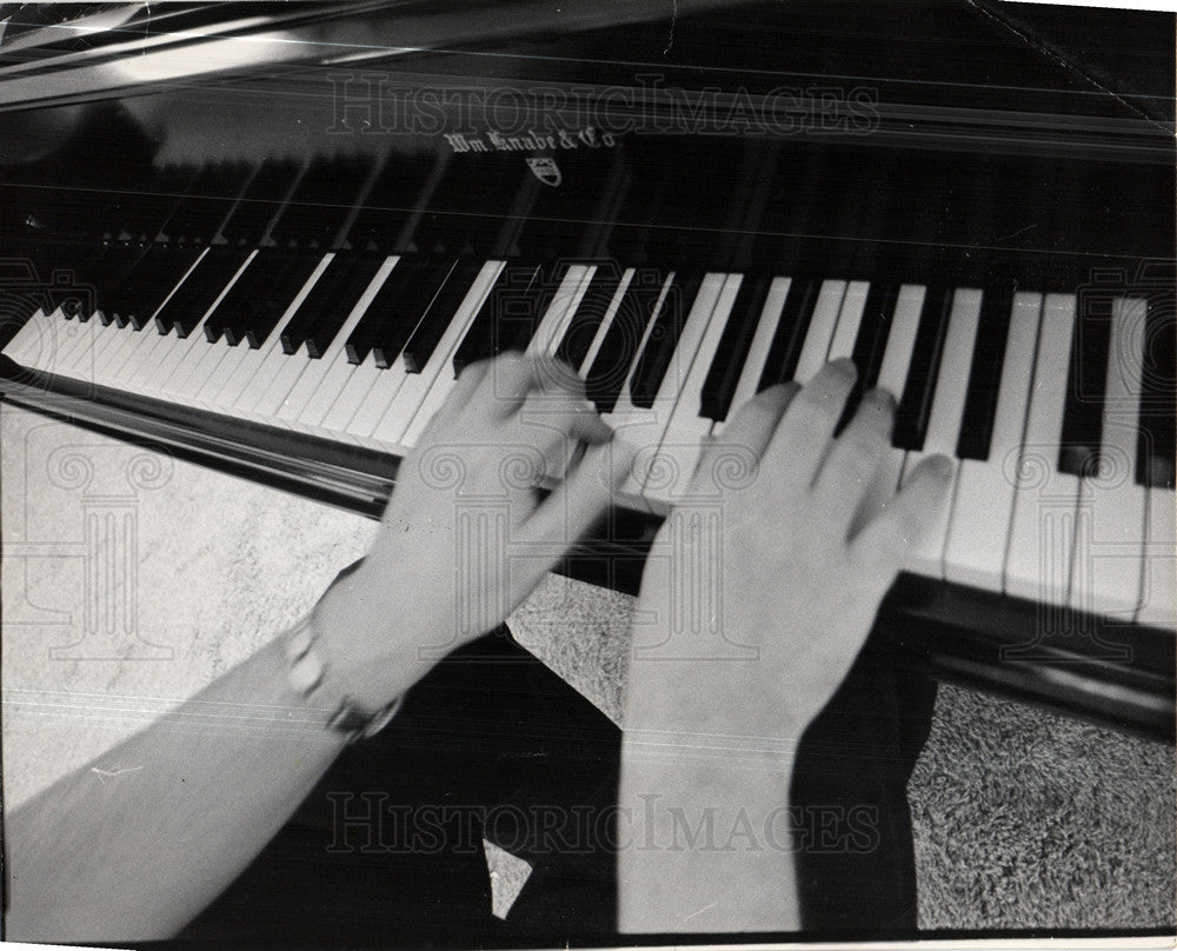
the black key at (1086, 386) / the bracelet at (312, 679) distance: 14 inches
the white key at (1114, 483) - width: 1 inch
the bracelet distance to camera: 18 inches
